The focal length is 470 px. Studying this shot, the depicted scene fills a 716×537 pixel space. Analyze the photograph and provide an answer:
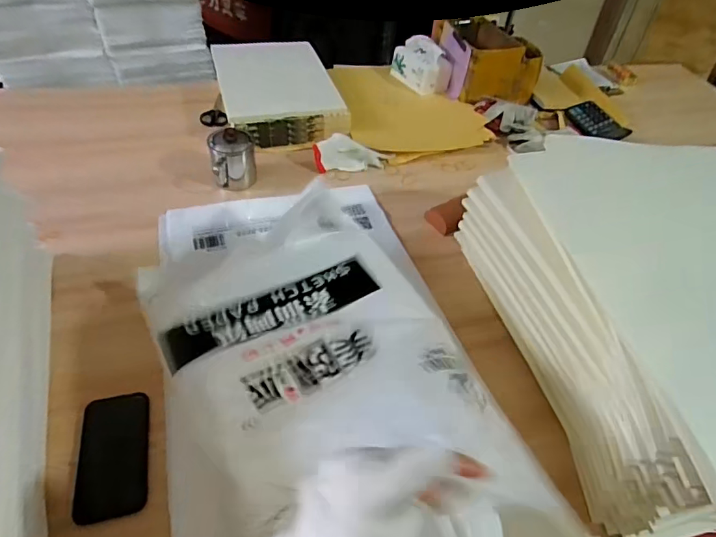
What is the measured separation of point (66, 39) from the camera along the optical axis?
1.698 metres

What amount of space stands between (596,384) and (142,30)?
78.02 inches

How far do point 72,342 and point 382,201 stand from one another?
60.0 centimetres

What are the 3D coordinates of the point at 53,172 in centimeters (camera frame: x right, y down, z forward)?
(-64.4, -20.3, 99.8)

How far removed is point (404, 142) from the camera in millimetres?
1126

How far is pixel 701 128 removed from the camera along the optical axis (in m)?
1.081

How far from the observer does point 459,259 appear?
0.824m

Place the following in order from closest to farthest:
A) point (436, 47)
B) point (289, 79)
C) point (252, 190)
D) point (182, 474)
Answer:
point (182, 474), point (252, 190), point (289, 79), point (436, 47)

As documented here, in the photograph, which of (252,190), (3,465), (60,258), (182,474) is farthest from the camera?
(252,190)

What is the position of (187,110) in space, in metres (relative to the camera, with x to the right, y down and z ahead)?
(-0.404, -0.376, 1.122)

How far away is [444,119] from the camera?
3.731ft

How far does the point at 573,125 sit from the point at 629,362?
0.845 m

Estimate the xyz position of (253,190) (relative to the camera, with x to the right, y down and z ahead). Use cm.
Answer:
(-21.8, -16.2, 98.5)

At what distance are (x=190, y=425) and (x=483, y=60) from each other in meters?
1.045

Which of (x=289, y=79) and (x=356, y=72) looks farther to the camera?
(x=356, y=72)

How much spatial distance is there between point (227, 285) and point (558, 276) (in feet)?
1.423

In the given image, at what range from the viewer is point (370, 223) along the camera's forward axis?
90.4 cm

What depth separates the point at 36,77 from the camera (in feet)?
5.622

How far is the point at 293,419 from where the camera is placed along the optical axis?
45.5cm

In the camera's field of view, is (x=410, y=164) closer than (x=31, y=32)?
Yes

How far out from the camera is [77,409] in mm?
618

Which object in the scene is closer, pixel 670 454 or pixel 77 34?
pixel 670 454

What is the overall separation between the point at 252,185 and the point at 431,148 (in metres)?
0.422
